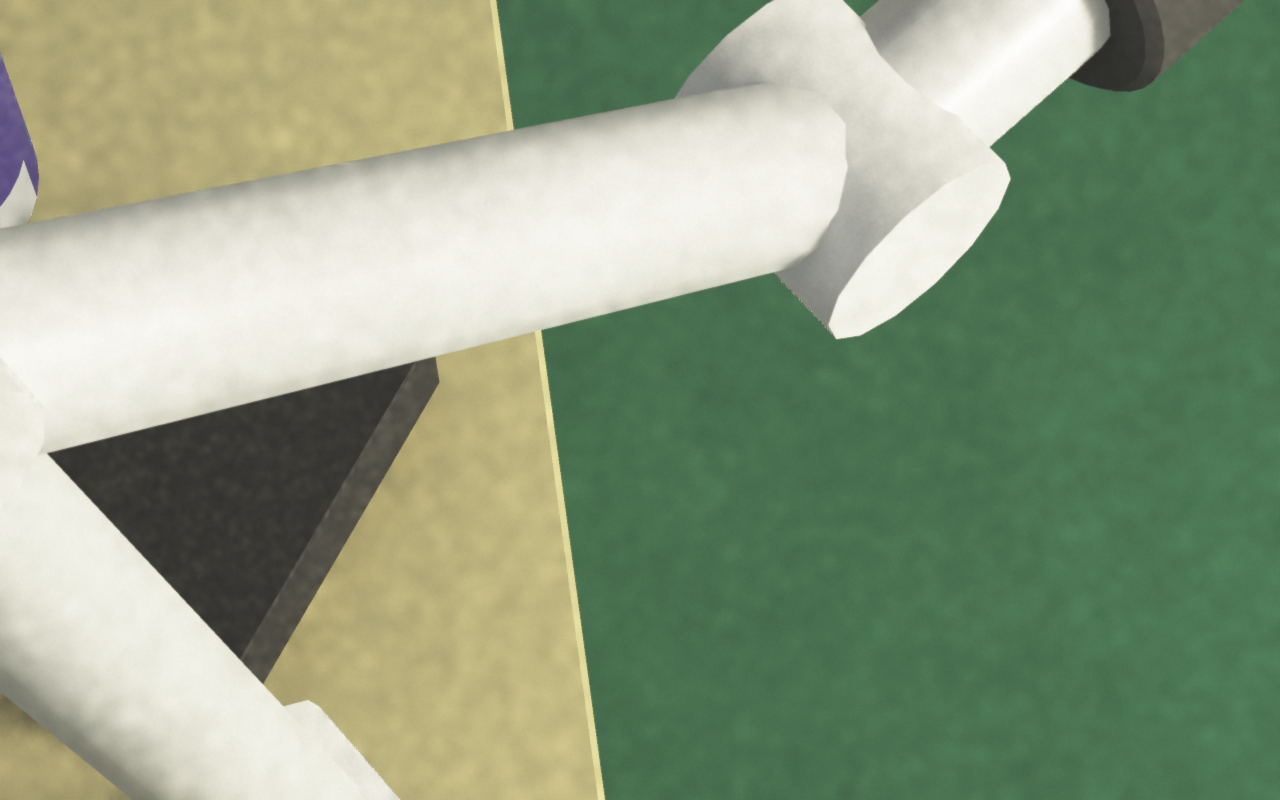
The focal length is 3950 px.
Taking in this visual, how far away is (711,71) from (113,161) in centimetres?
44.0

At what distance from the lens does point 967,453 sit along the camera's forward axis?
189.0 centimetres

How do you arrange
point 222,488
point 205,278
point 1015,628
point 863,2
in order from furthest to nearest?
point 863,2, point 1015,628, point 222,488, point 205,278

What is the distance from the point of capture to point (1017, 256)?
6.331ft

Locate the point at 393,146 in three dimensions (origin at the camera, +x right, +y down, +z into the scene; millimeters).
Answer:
(-80, -82, 1274)

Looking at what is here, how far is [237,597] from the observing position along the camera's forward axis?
1.176 meters

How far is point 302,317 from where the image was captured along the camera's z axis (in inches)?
29.19

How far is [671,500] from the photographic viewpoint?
1883 mm

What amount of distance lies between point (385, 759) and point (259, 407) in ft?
0.372

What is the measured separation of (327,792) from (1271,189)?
103.2 centimetres

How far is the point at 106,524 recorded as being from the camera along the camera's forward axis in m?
0.805

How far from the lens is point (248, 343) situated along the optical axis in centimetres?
73.2

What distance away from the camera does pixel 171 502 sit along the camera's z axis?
1188 mm

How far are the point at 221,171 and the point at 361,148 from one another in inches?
1.80

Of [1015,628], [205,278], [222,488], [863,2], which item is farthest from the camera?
[863,2]

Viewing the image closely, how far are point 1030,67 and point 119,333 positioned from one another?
0.872 feet

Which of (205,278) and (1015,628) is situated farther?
(1015,628)

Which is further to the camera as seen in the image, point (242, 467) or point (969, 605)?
point (969, 605)

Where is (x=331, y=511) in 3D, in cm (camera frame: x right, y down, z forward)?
(-9.3, 3.4, 118.8)

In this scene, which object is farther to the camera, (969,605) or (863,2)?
(863,2)

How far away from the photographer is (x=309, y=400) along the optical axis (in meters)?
1.201

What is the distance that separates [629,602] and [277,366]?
1127 millimetres

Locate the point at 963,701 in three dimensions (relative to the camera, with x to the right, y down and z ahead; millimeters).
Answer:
(151, 141, 1842)
